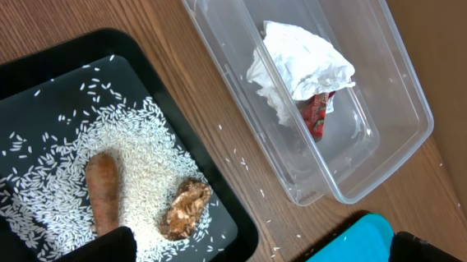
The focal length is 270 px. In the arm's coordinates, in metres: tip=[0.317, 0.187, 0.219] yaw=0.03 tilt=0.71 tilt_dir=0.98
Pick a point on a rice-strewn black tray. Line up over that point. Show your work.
Rice-strewn black tray: at (43, 77)
Where the gripper would land: (174, 196)
Gap right in the image ≈ -0.122 m
Gap up in the image ≈ 0.112 m
Image right, in the arm's axes = (cos(yaw), sin(yaw)) = (cos(0.03), sin(0.03)) = (1.000, 0.030)
Image up, in the arm's axes = (-sin(yaw), cos(yaw)) = (-0.030, 1.000)
Move = gap right · image right + gap up · image up = -0.122 · (1.000, 0.030) + 0.112 · (-0.030, 1.000) = (-0.125, 0.108) m
Target = tip + move = (0.317, 0.187) + (-0.125, 0.108) = (0.192, 0.295) m
Length of the move = √((-0.125)² + 0.108²) = 0.165 m
Lined up before moving (within 0.02 m)? 0.165 ≥ 0.02, so no
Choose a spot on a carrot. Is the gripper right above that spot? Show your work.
Carrot: at (101, 168)
Where the gripper would land: (174, 196)
Gap right in the image ≈ -0.067 m
Gap up in the image ≈ 0.028 m
Image right, in the arm's axes = (cos(yaw), sin(yaw)) = (cos(0.03), sin(0.03)) = (1.000, 0.030)
Image up, in the arm's axes = (-sin(yaw), cos(yaw)) = (-0.030, 1.000)
Move = gap right · image right + gap up · image up = -0.067 · (1.000, 0.030) + 0.028 · (-0.030, 1.000) = (-0.068, 0.026) m
Target = tip + move = (0.317, 0.187) + (-0.068, 0.026) = (0.249, 0.213) m
Length of the move = √((-0.068)² + 0.026²) = 0.073 m
Lined up (within 0.02 m)? 0.073 ≥ 0.02, so no
